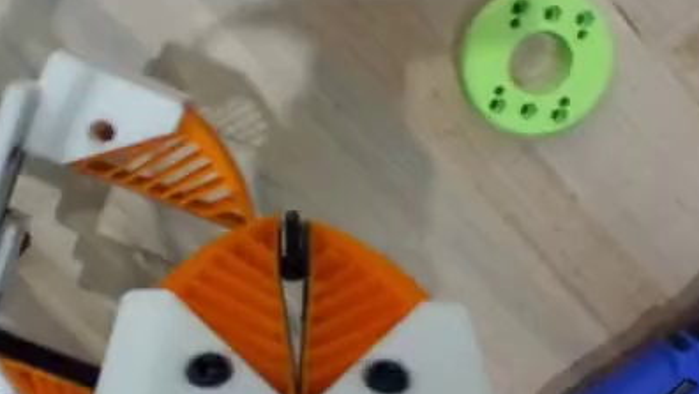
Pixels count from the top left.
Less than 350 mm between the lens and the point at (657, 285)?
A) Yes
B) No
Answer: B)
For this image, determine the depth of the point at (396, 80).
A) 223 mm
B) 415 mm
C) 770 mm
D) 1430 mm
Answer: B)
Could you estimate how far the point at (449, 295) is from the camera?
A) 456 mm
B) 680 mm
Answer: A)
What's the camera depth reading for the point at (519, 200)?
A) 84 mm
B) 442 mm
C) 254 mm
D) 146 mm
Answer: B)
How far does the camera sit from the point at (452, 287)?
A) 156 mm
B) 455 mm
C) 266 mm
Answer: B)
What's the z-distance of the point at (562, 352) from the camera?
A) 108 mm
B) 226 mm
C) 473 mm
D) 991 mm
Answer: C)
